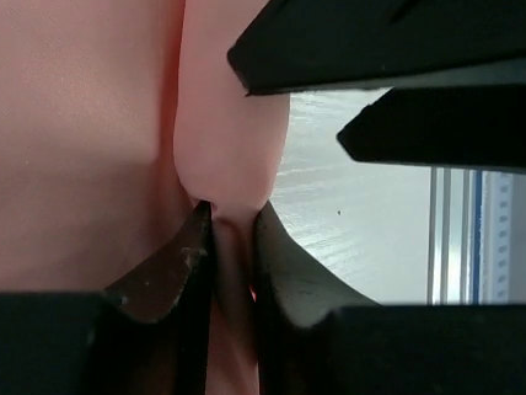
How far left or right of the fingertips is the cloth at pixel column 39, row 103?
A: left 1.8 inches
B: right 1.8 inches
Answer: A
